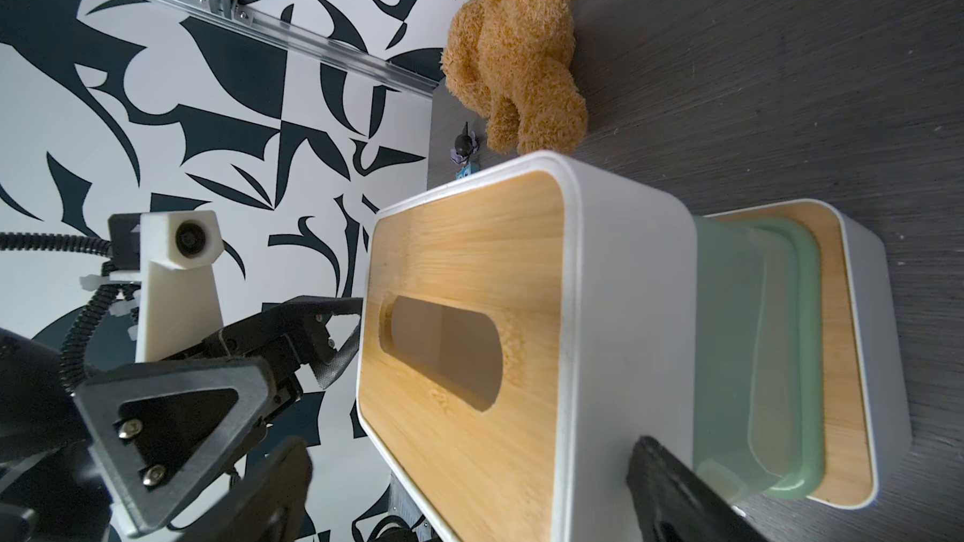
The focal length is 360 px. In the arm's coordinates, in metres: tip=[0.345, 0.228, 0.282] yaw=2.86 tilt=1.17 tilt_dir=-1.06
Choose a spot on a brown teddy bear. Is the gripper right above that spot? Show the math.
Brown teddy bear: pixel (509, 52)
Where the gripper would land: (516, 447)
Error right in the image ≈ -0.200 m
Error up in the image ≈ 0.335 m
Image right, in the arm's axes = (cos(yaw), sin(yaw)) = (cos(2.86), sin(2.86)) = (-0.961, 0.278)
Image up, in the arm's axes = (-sin(yaw), cos(yaw)) = (-0.278, -0.961)
Move = error right × image right + error up × image up = -0.200 × (-0.961, 0.278) + 0.335 × (-0.278, -0.961) = (0.099, -0.378) m
Target = tip + move = (0.345, 0.228) + (0.099, -0.378) = (0.444, -0.150) m
Length of the move = √(0.099² + (-0.378)²) = 0.391 m
Lined up (within 0.02 m)? 0.391 ≥ 0.02, so no
